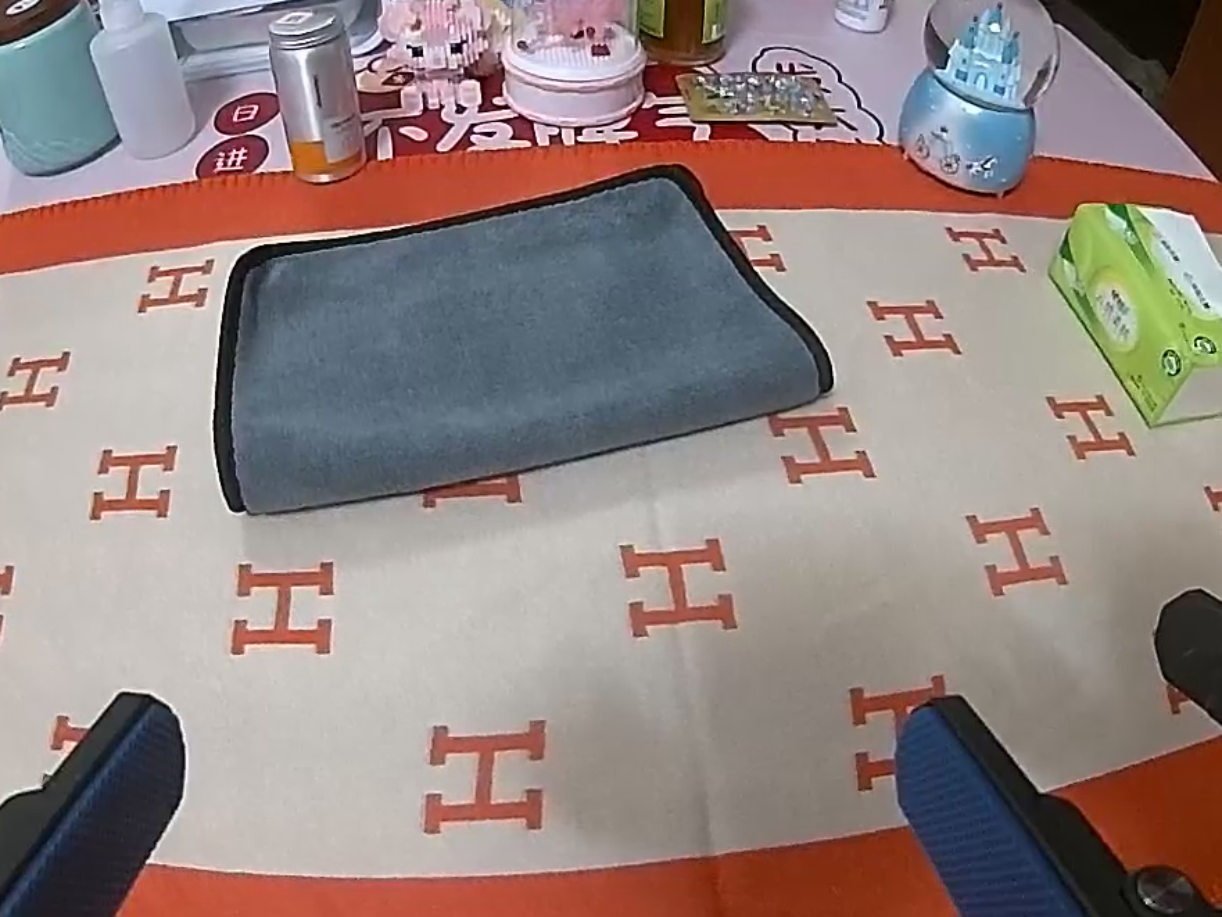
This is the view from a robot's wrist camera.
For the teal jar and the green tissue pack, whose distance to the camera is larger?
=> The teal jar.
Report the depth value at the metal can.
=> 19.8 inches.
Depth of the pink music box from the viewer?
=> 21.3 inches.
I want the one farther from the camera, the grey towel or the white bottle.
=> The white bottle.
